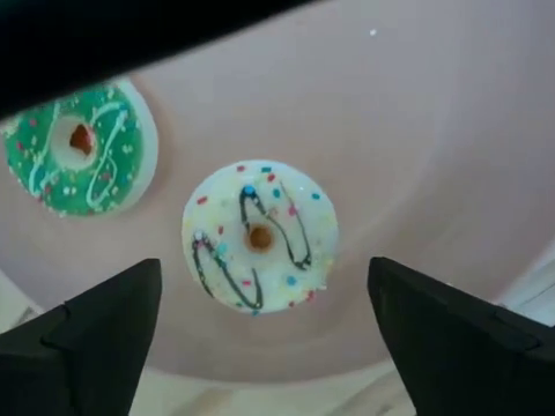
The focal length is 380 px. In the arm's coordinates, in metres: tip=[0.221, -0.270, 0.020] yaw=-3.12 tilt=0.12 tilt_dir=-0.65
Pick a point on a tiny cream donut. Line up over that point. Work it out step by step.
Tiny cream donut: at (258, 236)
Spot straight below the gripper: (268, 271)
Error right in the picture ≈ -0.003 m
Error up in the picture ≈ 0.011 m
Picture right, in the arm's axes = (cos(yaw), sin(yaw)) = (cos(-3.12), sin(-3.12)) = (-1.000, -0.022)
Picture up, in the arm's axes = (-sin(yaw), cos(yaw)) = (0.022, -1.000)
Move = error right × picture right + error up × picture up = -0.003 × (-1.000, -0.022) + 0.011 × (0.022, -1.000) = (0.003, -0.011) m
Target = tip + move = (0.221, -0.270) + (0.003, -0.011) = (0.224, -0.281) m
Distance to move = √(0.003² + (-0.011)²) = 0.011 m
Lined up before moving (within 0.02 m)? 0.011 < 0.02, so yes
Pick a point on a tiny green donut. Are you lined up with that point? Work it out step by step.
Tiny green donut: at (81, 146)
Spot straight below the gripper: (268, 271)
Error right in the picture ≈ -0.059 m
Error up in the picture ≈ 0.037 m
Picture right, in the arm's axes = (cos(yaw), sin(yaw)) = (cos(-3.12), sin(-3.12)) = (-1.000, -0.022)
Picture up, in the arm's axes = (-sin(yaw), cos(yaw)) = (0.022, -1.000)
Move = error right × picture right + error up × picture up = -0.059 × (-1.000, -0.022) + 0.037 × (0.022, -1.000) = (0.060, -0.036) m
Target = tip + move = (0.221, -0.270) + (0.060, -0.036) = (0.281, -0.306) m
Distance to move = √(0.060² + (-0.036)²) = 0.070 m
Lined up (within 0.02 m)? 0.070 ≥ 0.02, so no
